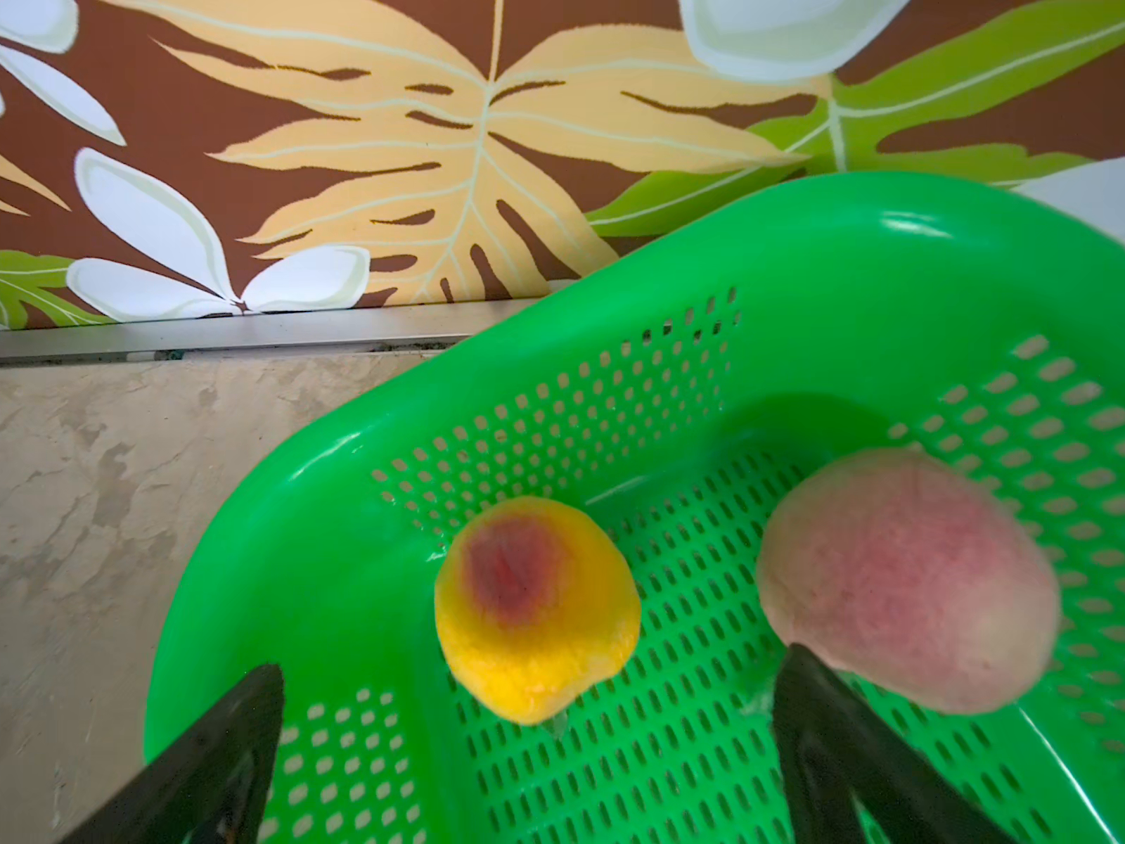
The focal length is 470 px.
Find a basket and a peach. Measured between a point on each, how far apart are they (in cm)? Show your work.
Basket: at (868, 309), depth ≈ 15.4 cm
Peach: at (905, 578), depth ≈ 12.3 cm
Gap in the image plane ≈ 7.4 cm
Depth gap = 15.4 − 12.3 = 3.1 cm
Total distance = √(gap in the image plane² + depth gap²) = √(7.4² + 3.1²) = 8.0 cm
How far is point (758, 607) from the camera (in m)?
0.183
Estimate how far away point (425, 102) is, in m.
0.184
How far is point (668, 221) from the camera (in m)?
0.225
